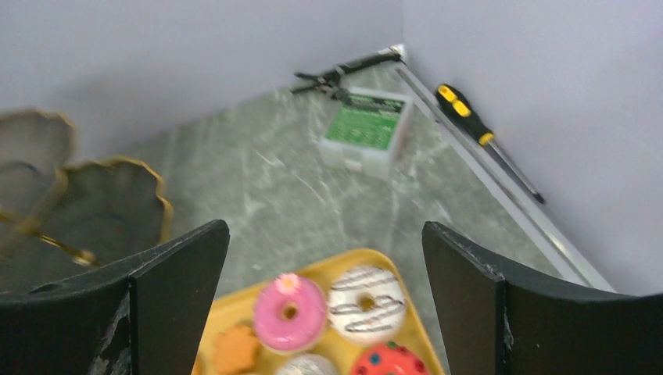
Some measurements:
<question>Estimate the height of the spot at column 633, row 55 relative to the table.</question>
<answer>Its height is 16.1 centimeters.</answer>
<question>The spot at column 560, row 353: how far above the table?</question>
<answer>Its height is 25.7 centimeters.</answer>
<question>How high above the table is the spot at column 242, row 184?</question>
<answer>Its height is 0.0 centimeters.</answer>
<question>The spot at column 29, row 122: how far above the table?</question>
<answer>It's 13.9 centimeters up.</answer>
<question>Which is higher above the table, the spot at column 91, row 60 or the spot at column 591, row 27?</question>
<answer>It's the spot at column 591, row 27.</answer>
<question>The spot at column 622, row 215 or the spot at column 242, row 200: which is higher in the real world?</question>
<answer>The spot at column 622, row 215 is higher.</answer>
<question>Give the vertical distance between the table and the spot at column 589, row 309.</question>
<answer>It's 26.9 centimeters up.</answer>
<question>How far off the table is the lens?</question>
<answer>It's 32.7 centimeters up.</answer>
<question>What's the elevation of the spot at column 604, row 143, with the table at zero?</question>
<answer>Its height is 8.8 centimeters.</answer>
